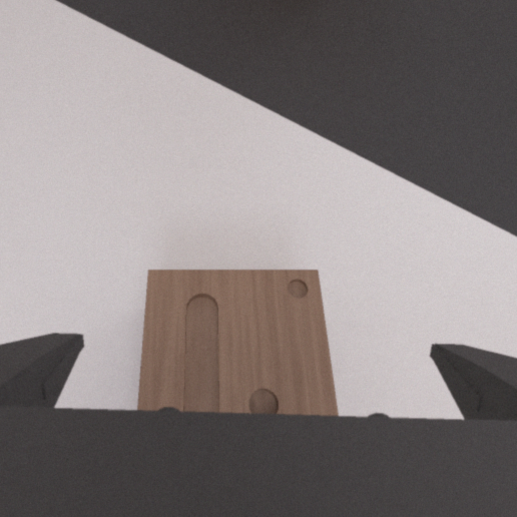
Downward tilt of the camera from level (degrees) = 63
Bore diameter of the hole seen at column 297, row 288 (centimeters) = 1.5
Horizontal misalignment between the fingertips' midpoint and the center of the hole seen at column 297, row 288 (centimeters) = 8.8
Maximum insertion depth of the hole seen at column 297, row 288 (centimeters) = 0.4
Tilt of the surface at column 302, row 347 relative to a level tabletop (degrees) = 0
